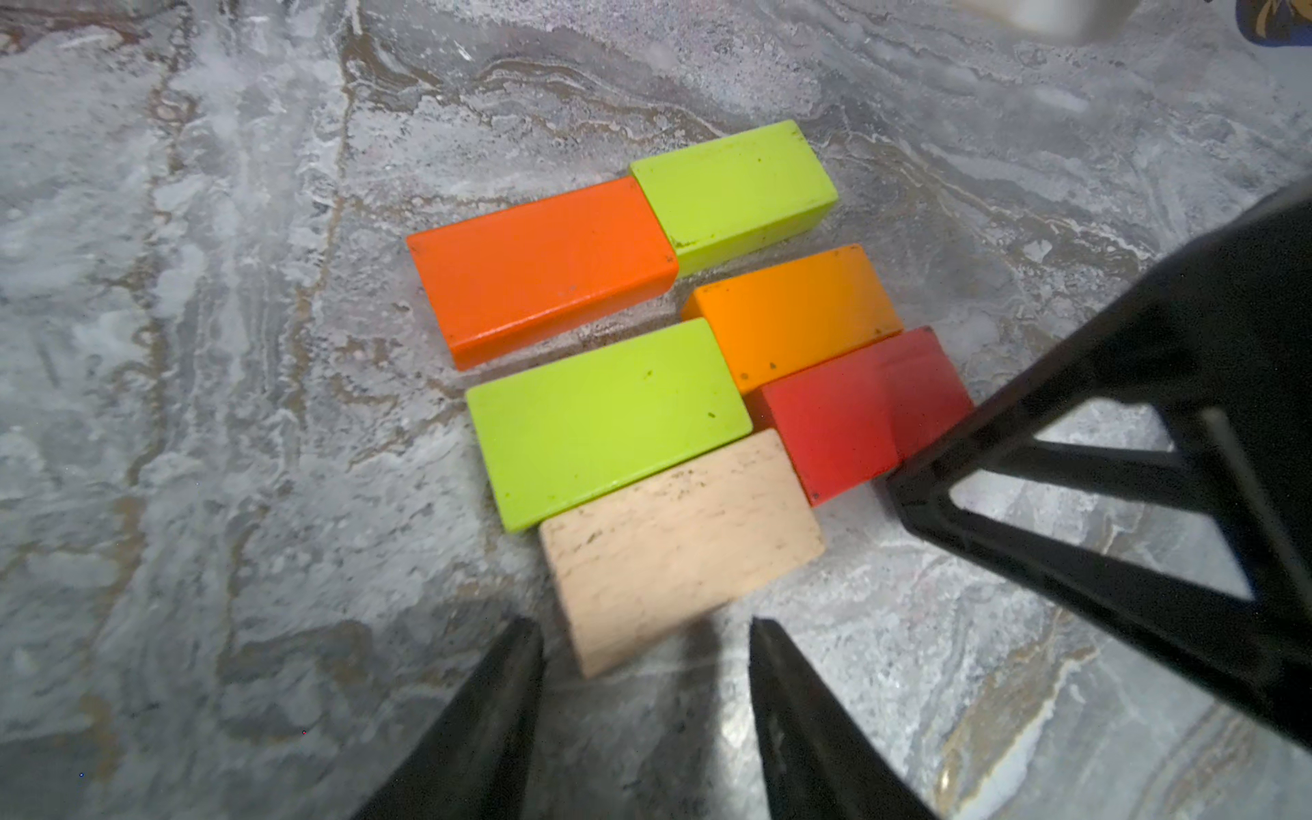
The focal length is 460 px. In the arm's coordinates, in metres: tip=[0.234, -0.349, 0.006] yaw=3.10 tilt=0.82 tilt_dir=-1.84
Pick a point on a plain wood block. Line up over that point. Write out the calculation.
Plain wood block: pixel (680, 546)
Going straight down, the gripper lands at: (647, 646)
Gap right in the picture ≈ 0.003 m
Gap up in the picture ≈ 0.018 m
Picture right, in the arm's axes = (cos(yaw), sin(yaw)) = (cos(3.10), sin(3.10)) = (-0.999, 0.042)
Picture up, in the arm's axes = (-sin(yaw), cos(yaw)) = (-0.042, -0.999)
Move = gap right × picture right + gap up × picture up = 0.003 × (-0.999, 0.042) + 0.018 × (-0.042, -0.999) = (-0.004, -0.018) m
Goal = tip + move = (0.234, -0.349) + (-0.004, -0.018) = (0.230, -0.367) m
Distance to move = √((-0.004)² + (-0.018)²) = 0.018 m
Lined up to begin with (within 0.02 m)? 0.018 < 0.02, so yes
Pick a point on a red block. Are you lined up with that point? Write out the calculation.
Red block: pixel (853, 411)
Going straight down, the gripper lands at: (647, 646)
Gap right in the picture ≈ 0.046 m
Gap up in the picture ≈ 0.046 m
Picture right, in the arm's axes = (cos(yaw), sin(yaw)) = (cos(3.10), sin(3.10)) = (-0.999, 0.042)
Picture up, in the arm's axes = (-sin(yaw), cos(yaw)) = (-0.042, -0.999)
Move = gap right × picture right + gap up × picture up = 0.046 × (-0.999, 0.042) + 0.046 × (-0.042, -0.999) = (-0.048, -0.044) m
Goal = tip + move = (0.234, -0.349) + (-0.048, -0.044) = (0.186, -0.393) m
Distance to move = √((-0.048)² + (-0.044)²) = 0.065 m
Lined up (within 0.02 m)? 0.065 ≥ 0.02, so no
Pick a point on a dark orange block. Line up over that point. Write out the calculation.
Dark orange block: pixel (539, 266)
Going straight down, the gripper lands at: (647, 646)
Gap right in the picture ≈ -0.028 m
Gap up in the picture ≈ 0.074 m
Picture right, in the arm's axes = (cos(yaw), sin(yaw)) = (cos(3.10), sin(3.10)) = (-0.999, 0.042)
Picture up, in the arm's axes = (-sin(yaw), cos(yaw)) = (-0.042, -0.999)
Move = gap right × picture right + gap up × picture up = -0.028 × (-0.999, 0.042) + 0.074 × (-0.042, -0.999) = (0.025, -0.075) m
Goal = tip + move = (0.234, -0.349) + (0.025, -0.075) = (0.259, -0.424) m
Distance to move = √(0.025² + (-0.075)²) = 0.079 m
Lined up to begin with (within 0.02 m)? 0.079 ≥ 0.02, so no
